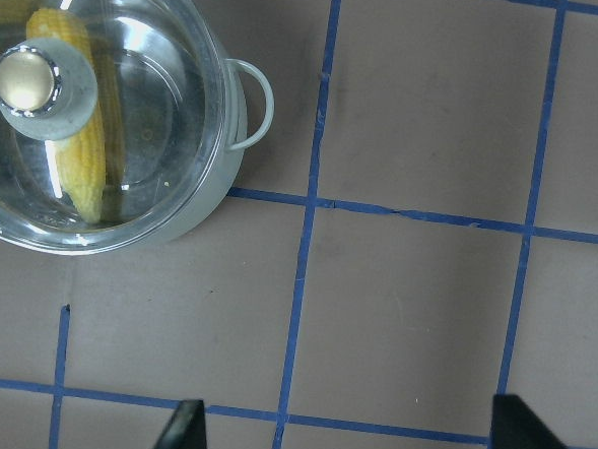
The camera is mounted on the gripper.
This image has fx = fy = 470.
- how to center the jaws on the corn at (79, 152)? left or right, up or down, how much
- left by 214 mm; up by 102 mm
- Specify the displacement of the fingertips to the lid, resolved along the gripper's left-right, up-down and forward-back axes.
- left by 196 mm; up by 182 mm; forward by 305 mm
- Along the approach direction, how far is the corn at (79, 152) past the fingertips?
- 263 mm
